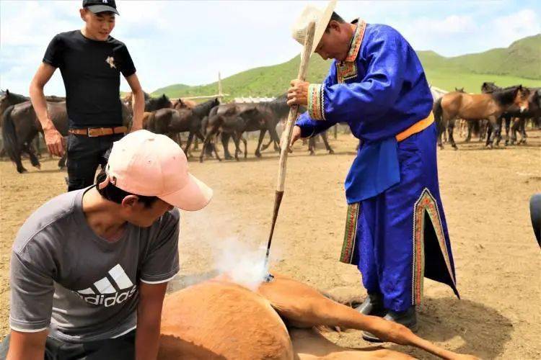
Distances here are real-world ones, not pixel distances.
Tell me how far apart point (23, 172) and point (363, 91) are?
38.6 ft

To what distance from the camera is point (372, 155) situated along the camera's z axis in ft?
10.1

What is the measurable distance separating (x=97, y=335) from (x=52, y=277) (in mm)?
412

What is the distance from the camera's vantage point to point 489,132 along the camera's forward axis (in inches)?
653

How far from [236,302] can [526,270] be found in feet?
9.97

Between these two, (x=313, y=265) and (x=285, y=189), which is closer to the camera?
(x=313, y=265)

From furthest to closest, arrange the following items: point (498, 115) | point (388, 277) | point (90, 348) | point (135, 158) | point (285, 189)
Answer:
point (498, 115) > point (285, 189) > point (388, 277) > point (90, 348) > point (135, 158)

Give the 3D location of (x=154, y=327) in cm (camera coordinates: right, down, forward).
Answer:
(-48, 60, 185)

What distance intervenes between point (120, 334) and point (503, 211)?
587cm

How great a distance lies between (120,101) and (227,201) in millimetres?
4227

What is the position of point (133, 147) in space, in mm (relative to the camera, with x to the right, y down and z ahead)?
(-474, -111, 1562)

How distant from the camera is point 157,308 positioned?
6.20 feet

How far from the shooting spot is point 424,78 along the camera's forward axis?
118 inches

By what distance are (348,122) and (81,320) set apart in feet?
6.44

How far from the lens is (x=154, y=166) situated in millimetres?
1549

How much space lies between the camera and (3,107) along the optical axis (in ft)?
48.5

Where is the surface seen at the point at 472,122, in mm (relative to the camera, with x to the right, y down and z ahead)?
(8766, -2484, 19625)

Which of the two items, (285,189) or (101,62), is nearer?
(101,62)

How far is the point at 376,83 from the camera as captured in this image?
267 cm

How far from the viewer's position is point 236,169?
39.8ft

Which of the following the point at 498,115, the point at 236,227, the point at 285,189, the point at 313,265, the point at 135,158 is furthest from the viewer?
the point at 498,115

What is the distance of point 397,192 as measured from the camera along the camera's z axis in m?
2.98

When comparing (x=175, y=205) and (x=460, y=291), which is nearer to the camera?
(x=175, y=205)
